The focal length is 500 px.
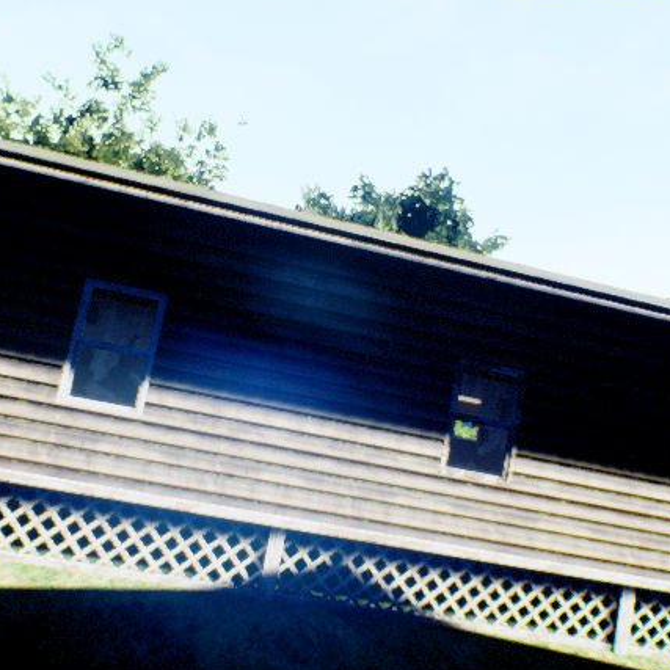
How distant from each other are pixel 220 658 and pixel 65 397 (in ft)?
11.3

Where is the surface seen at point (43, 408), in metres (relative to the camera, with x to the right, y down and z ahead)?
(-3.58, 0.90, 5.84)

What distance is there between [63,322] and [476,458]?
15070 mm

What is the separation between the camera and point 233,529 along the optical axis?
6.33 metres

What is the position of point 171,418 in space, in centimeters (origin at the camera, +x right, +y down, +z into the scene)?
(-207, 105, 617)

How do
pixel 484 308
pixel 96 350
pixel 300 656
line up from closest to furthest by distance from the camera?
pixel 300 656
pixel 484 308
pixel 96 350

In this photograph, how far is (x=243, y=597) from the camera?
20.5 ft

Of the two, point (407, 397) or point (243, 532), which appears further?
point (407, 397)

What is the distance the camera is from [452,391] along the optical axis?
701 centimetres

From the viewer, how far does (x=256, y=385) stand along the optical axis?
21.1 feet

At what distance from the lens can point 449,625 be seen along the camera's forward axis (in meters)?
6.87

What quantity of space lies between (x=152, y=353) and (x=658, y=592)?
25.7ft

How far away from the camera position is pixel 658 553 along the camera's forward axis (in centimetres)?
755

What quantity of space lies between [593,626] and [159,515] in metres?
6.20

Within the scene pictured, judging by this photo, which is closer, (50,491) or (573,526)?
(50,491)

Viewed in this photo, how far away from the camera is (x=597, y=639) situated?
289 inches

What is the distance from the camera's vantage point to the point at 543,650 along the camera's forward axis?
269 inches

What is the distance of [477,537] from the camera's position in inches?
275

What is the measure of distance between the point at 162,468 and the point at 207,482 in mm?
597

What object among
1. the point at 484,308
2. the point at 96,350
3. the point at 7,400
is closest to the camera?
the point at 7,400

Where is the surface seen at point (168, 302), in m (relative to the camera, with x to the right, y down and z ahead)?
(-2.13, -0.43, 6.25)

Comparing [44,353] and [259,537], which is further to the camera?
[259,537]

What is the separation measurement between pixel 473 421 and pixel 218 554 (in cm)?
424
